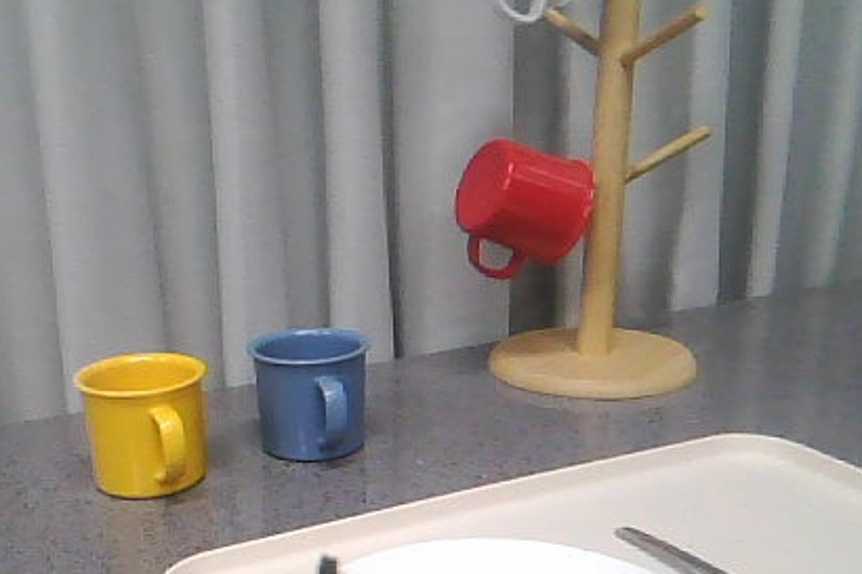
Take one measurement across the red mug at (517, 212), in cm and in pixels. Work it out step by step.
True span ≈ 9.2 cm
Edge pixels: (457, 195), (582, 232)
Apparent span = √((582 − 457)² + (232 − 195)²) = 130 px
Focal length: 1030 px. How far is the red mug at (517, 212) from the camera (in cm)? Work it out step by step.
Distance from the camera = focal length × true span / apparent span = 1030 × 9.2 / 130 = 72.9 cm
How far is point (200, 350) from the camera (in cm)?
80.0
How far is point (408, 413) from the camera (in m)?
0.72
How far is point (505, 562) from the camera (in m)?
0.47
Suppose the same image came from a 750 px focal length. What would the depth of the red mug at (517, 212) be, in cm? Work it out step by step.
Distance from the camera = focal length × true span / apparent span = 750 × 9.2 / 130 = 53.1 cm
